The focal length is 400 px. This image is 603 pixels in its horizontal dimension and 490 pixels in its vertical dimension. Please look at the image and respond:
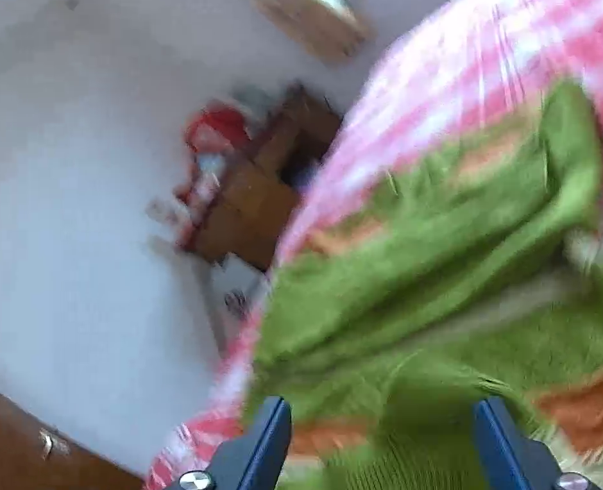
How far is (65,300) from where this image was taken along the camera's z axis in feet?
5.786

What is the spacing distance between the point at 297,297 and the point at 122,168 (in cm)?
208.1

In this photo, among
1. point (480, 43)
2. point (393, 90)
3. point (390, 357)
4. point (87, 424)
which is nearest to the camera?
point (390, 357)

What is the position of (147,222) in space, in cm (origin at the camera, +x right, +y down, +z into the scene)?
(-88.4, -14.9, 213.2)

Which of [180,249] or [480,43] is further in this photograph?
[180,249]

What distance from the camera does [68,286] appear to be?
70.79 inches

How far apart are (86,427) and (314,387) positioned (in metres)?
1.799

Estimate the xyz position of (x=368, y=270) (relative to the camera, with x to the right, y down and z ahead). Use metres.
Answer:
(0.062, 0.023, 0.362)

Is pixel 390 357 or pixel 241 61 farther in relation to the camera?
pixel 241 61

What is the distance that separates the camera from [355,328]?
0.316 meters

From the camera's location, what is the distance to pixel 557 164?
0.209 metres

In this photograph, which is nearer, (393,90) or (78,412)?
(393,90)

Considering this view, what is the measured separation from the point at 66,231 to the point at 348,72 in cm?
182.9

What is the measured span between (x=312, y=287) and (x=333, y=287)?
0.055m

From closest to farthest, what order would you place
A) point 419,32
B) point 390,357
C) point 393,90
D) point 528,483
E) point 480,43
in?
1. point 528,483
2. point 390,357
3. point 480,43
4. point 393,90
5. point 419,32

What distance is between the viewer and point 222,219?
1.862 meters

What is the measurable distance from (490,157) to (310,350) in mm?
242

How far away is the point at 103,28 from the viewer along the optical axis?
94.30 inches

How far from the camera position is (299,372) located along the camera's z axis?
36.8 cm

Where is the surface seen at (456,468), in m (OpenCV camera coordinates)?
(0.064, 0.095, 0.139)

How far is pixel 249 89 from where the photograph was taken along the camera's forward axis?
2534 millimetres

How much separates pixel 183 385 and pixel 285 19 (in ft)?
6.716

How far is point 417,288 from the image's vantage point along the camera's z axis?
0.268 meters
